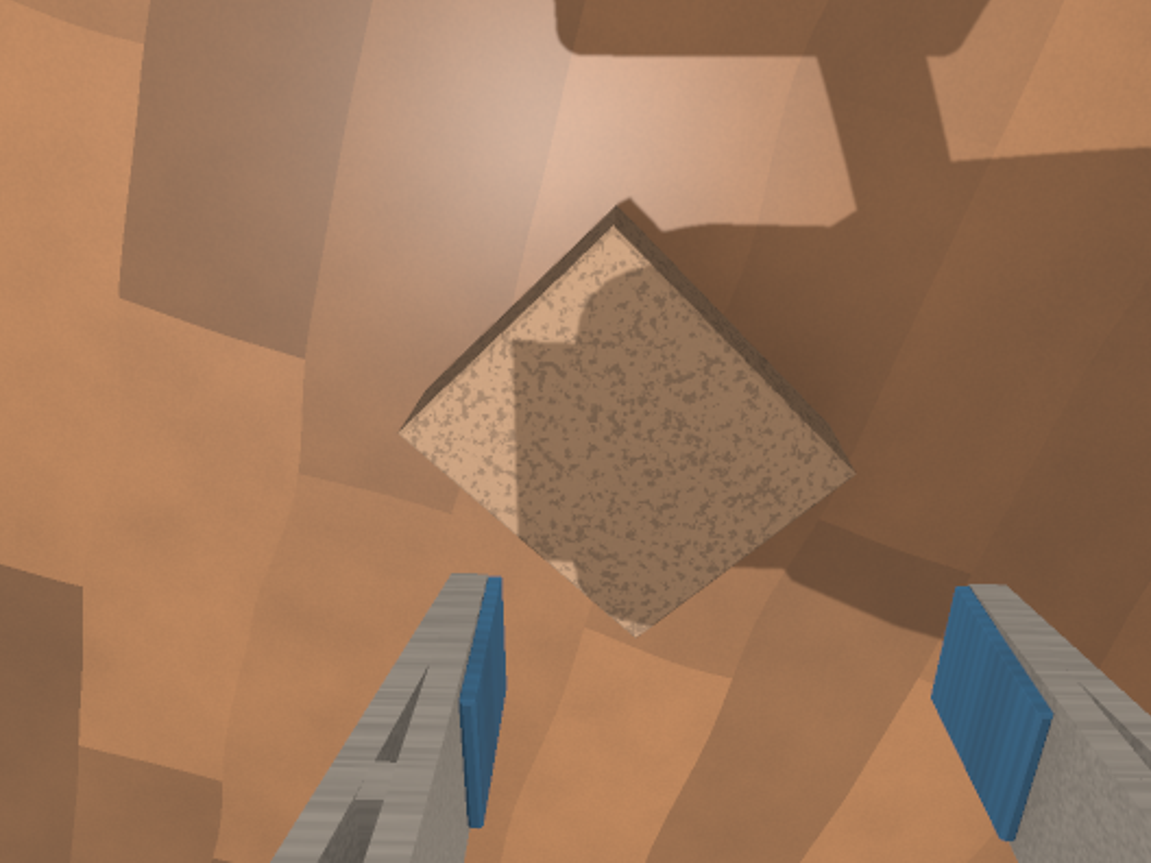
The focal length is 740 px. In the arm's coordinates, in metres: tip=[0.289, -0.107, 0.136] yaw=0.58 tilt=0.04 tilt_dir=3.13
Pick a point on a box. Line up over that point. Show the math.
Box: pixel (626, 430)
Where the gripper would land: (696, 468)
Error right in the image ≈ -0.013 m
Error up in the image ≈ 0.007 m
Image right, in the arm's axes = (cos(yaw), sin(yaw)) = (cos(0.58), sin(0.58)) = (0.836, 0.548)
Image up, in the arm's axes = (-sin(yaw), cos(yaw)) = (-0.548, 0.836)
Move = error right × image right + error up × image up = -0.013 × (0.836, 0.548) + 0.007 × (-0.548, 0.836) = (-0.015, -0.001) m
Goal = tip + move = (0.289, -0.107) + (-0.015, -0.001) = (0.274, -0.108) m
Length of the move = √((-0.015)² + (-0.001)²) = 0.015 m
Already lined up (within 0.02 m)? 0.015 < 0.02, so yes
